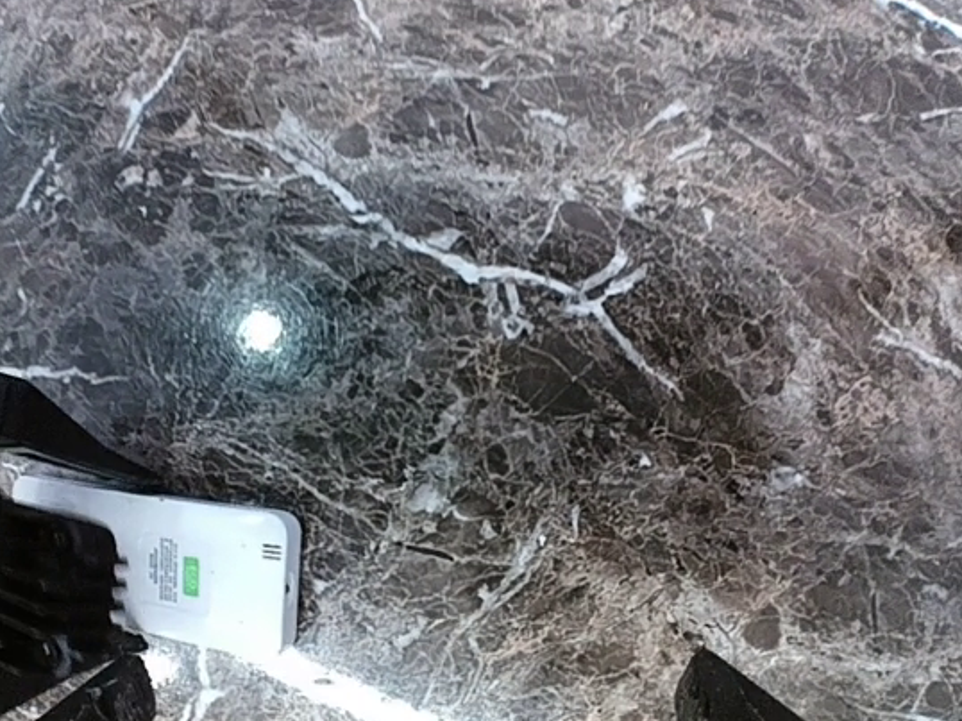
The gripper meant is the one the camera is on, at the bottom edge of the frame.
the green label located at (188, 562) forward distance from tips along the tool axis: 9.8 cm.
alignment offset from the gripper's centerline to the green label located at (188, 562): Left: 8.3 cm; down: 6.1 cm.
